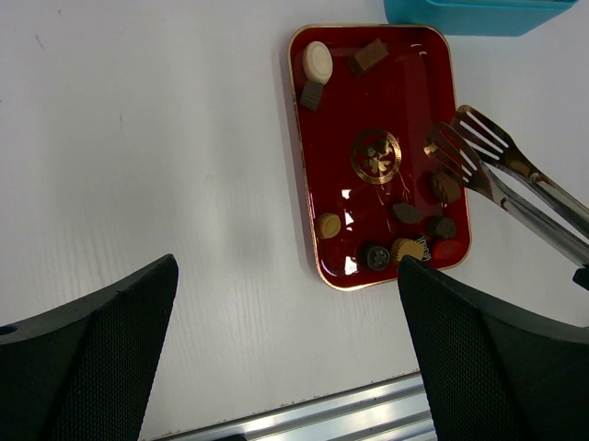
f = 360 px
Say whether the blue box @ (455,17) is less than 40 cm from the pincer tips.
Yep.
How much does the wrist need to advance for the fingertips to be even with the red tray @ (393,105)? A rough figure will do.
Roughly 24 cm ahead of the tips.
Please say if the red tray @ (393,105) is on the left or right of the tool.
Easy: right.
